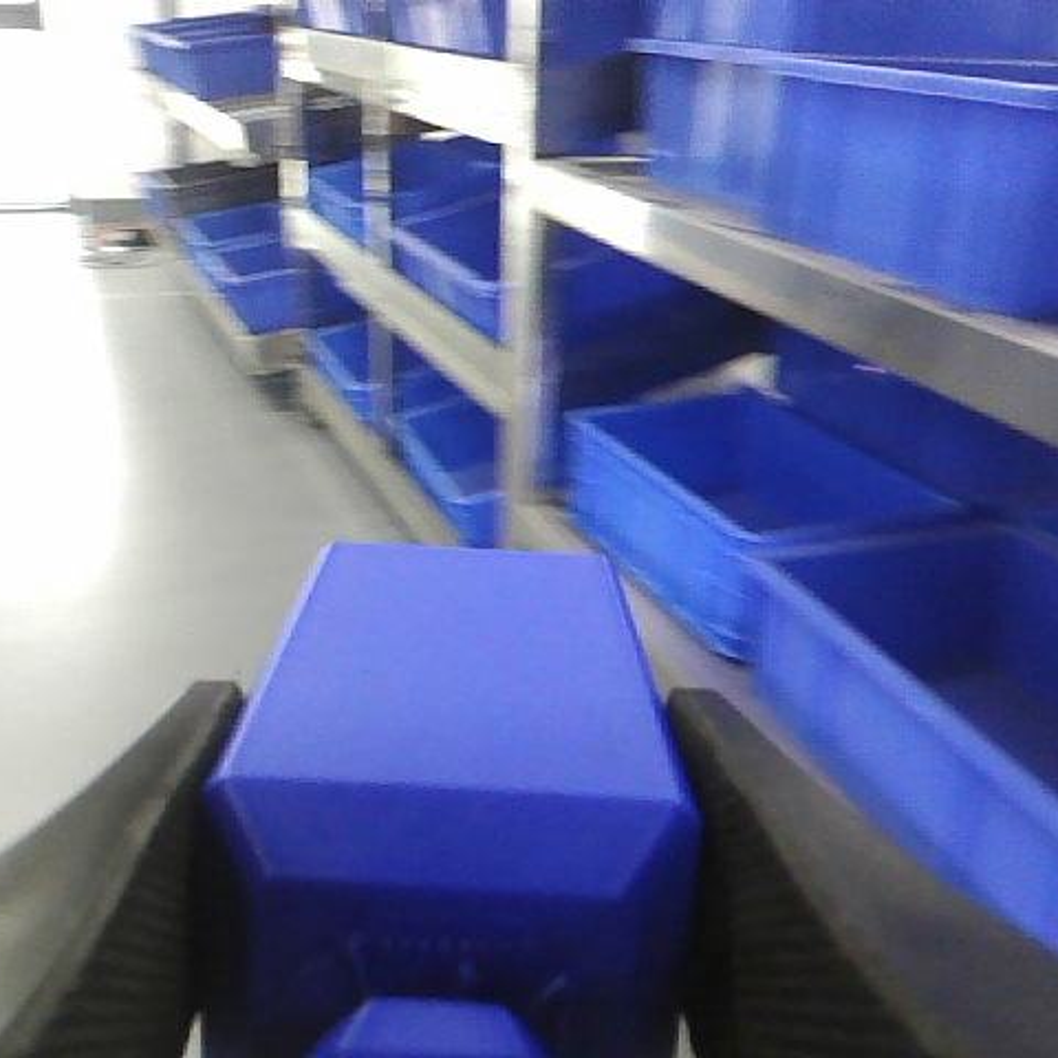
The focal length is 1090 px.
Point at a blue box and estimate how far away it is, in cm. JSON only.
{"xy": [970, 457], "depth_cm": 126.6}
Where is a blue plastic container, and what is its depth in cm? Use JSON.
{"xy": [450, 805], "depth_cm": 9.5}
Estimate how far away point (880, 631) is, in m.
1.19
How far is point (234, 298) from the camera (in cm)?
296.6
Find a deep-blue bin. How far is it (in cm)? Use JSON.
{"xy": [651, 486], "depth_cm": 137.5}
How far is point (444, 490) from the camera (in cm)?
201.3
